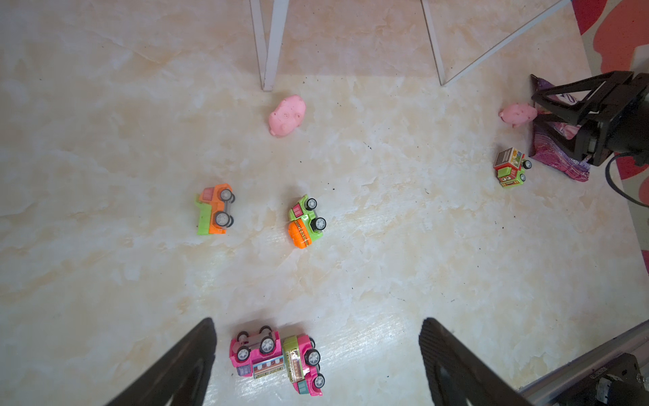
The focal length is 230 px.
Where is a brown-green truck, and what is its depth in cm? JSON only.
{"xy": [511, 166], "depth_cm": 35.2}
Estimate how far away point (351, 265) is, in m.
0.279
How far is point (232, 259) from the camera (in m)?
0.242
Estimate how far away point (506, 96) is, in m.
0.411
